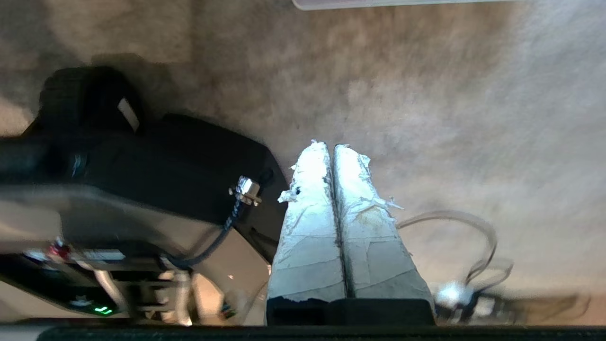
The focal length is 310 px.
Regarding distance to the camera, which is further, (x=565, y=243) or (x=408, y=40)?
(x=565, y=243)

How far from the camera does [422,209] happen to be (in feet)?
2.337

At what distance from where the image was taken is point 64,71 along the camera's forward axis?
1.328 ft

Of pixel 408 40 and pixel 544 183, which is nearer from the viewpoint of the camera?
pixel 408 40

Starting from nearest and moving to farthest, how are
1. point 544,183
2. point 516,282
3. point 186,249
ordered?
point 186,249 < point 544,183 < point 516,282

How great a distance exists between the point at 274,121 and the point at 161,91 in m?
0.187

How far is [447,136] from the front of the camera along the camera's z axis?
0.532 metres

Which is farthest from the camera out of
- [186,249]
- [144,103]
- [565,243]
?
[565,243]

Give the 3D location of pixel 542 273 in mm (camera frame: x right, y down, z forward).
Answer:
(755, 313, 959)

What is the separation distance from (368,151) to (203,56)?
32.0 centimetres

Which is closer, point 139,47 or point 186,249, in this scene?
point 186,249

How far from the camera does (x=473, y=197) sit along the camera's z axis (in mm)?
670

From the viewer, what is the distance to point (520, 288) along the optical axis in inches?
41.84

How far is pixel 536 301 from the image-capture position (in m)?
1.143

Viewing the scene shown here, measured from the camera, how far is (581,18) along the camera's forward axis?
0.380 m

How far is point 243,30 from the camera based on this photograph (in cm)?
41.0

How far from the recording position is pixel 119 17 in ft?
1.324

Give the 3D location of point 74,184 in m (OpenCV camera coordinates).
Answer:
(-0.205, 0.009, 0.272)

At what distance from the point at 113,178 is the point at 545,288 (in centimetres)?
132.4

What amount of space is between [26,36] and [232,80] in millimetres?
288

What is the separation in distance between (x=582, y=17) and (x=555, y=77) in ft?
0.278

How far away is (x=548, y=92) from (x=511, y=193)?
10.44 inches

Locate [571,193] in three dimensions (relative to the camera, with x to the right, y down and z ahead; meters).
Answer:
(0.571, 0.040, 0.647)
